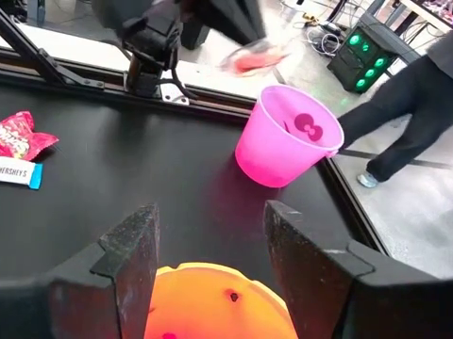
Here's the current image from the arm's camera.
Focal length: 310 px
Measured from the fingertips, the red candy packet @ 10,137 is 0.370 m away.
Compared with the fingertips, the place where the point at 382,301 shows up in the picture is lower.
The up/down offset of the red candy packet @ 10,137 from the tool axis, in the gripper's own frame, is 0.046 m down.
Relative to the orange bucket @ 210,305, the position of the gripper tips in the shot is higher.
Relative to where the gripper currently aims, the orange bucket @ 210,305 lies 0.014 m to the right and 0.141 m down.
